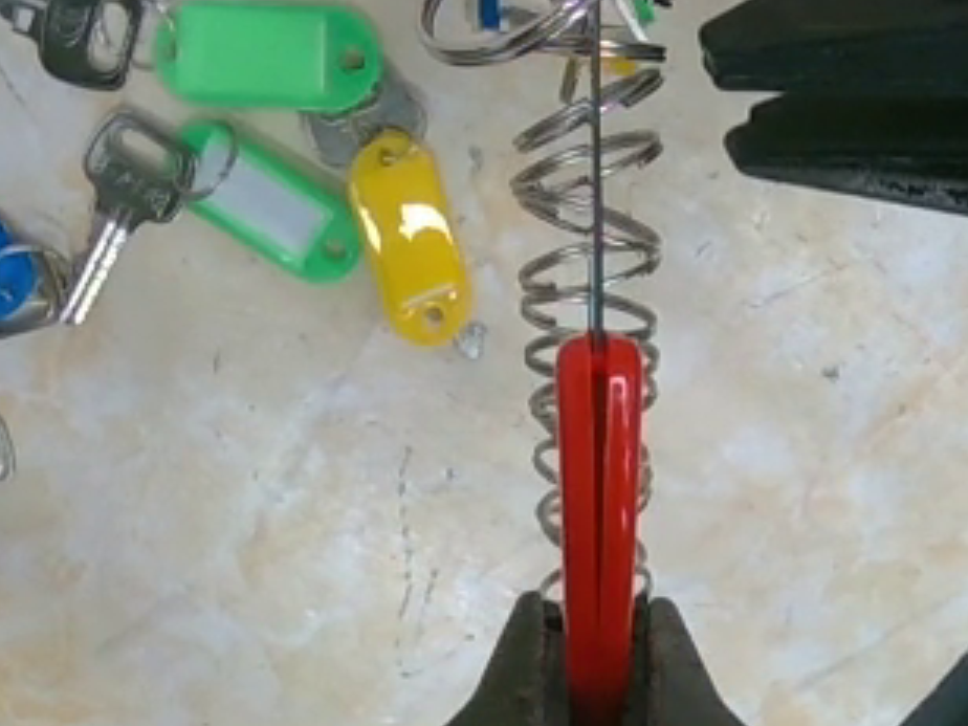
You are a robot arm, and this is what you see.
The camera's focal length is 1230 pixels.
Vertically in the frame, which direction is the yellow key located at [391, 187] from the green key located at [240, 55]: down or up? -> down
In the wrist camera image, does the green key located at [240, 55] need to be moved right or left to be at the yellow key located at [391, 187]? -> right
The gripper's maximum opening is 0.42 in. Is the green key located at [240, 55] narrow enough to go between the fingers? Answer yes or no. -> no
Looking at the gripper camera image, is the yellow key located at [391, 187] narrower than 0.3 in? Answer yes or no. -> no
